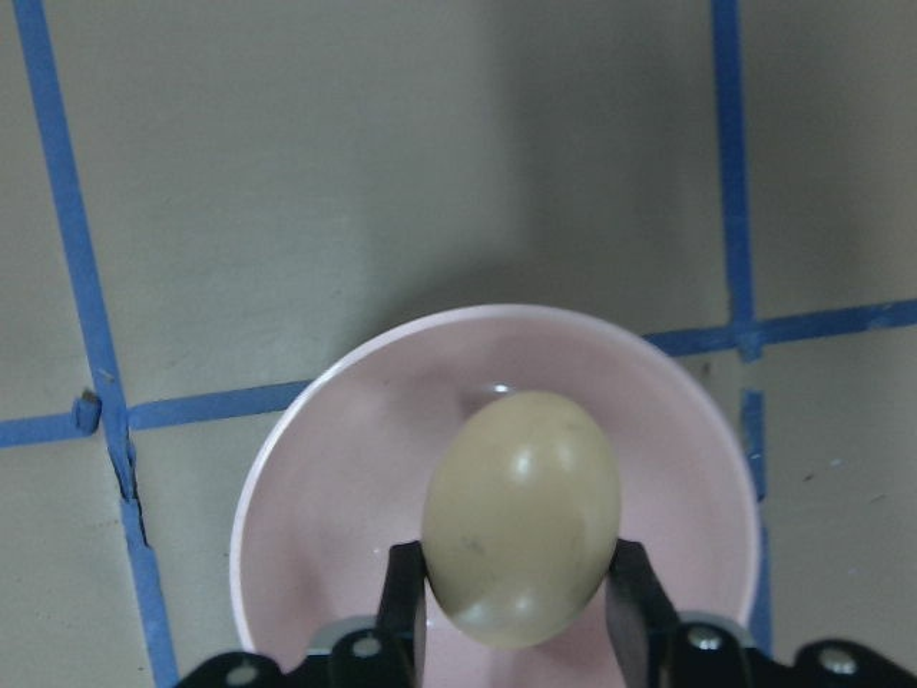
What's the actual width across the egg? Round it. Close to 5 centimetres.
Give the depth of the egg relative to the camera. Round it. It's 16 centimetres away.
